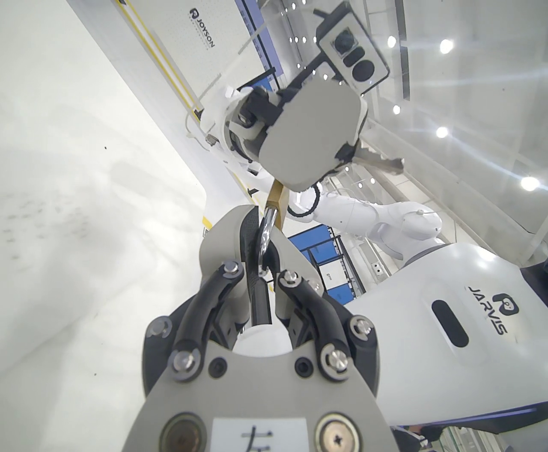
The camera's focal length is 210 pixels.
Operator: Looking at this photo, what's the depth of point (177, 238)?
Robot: Point (177, 238) sits 44.6 cm from the camera.
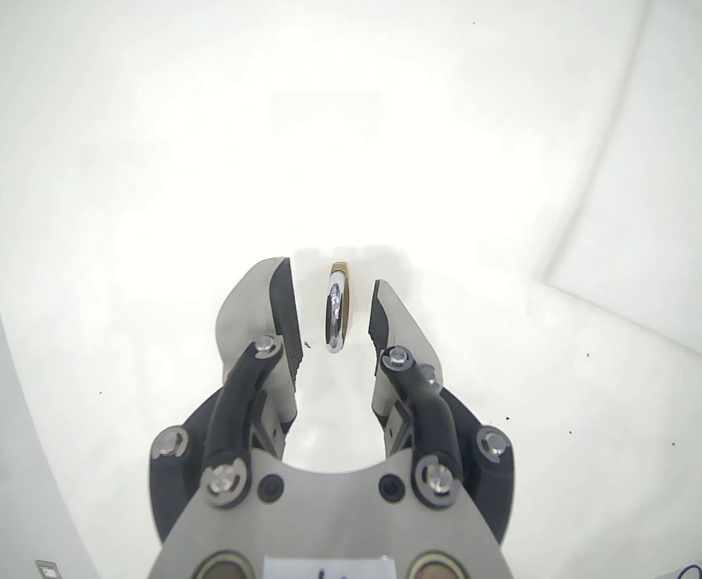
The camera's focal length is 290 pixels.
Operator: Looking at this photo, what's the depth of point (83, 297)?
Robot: Point (83, 297) sits 19.1 cm from the camera.
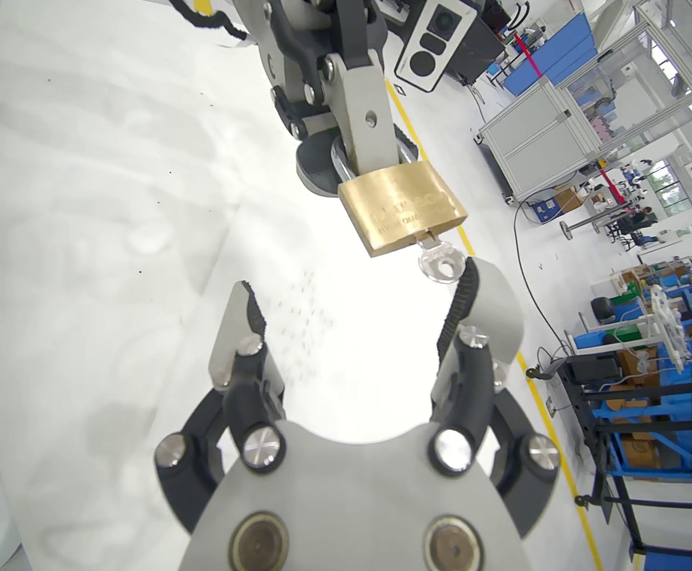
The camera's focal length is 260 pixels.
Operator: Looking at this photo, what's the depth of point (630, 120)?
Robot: Point (630, 120) sits 215.7 cm from the camera.
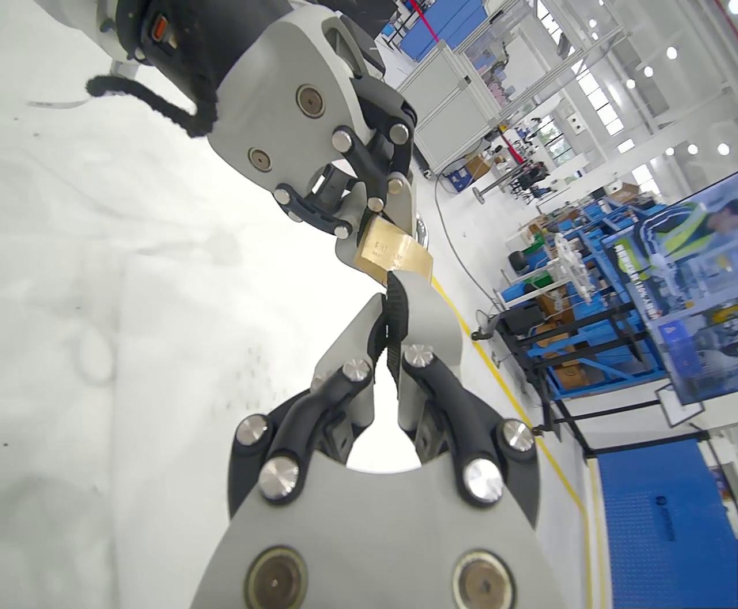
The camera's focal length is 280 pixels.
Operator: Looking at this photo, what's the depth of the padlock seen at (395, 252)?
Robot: The padlock seen at (395, 252) sits 14.7 cm from the camera.
